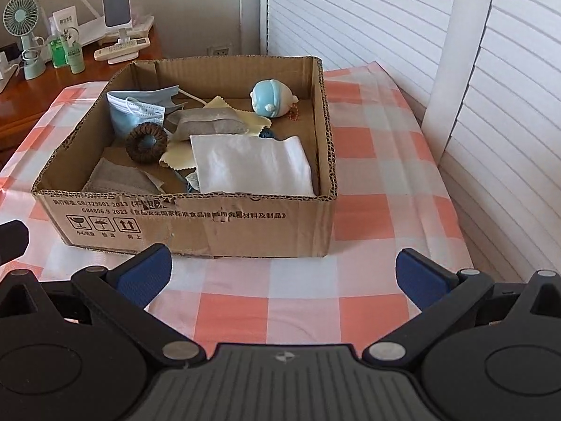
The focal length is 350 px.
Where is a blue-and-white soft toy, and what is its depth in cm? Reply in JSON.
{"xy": [272, 97], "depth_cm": 39.7}
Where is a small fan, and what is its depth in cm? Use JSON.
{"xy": [21, 12], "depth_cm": 59.3}
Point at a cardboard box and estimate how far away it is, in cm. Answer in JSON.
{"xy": [193, 224], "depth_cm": 25.9}
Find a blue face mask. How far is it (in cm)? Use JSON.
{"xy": [131, 109], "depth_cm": 34.8}
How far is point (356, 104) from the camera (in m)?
0.47
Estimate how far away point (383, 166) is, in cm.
38.0
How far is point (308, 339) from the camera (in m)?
0.24
